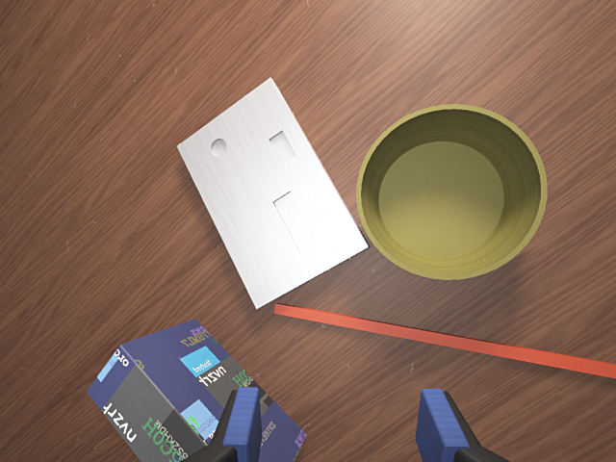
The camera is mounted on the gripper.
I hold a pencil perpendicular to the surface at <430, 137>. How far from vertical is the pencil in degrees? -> 70
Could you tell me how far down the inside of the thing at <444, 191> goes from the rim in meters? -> 0.035
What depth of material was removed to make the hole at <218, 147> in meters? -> 0.004
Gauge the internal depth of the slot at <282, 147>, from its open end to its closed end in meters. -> 0.003
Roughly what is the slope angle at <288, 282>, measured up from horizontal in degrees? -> 0
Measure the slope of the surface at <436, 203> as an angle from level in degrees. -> 0
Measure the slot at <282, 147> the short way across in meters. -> 0.014
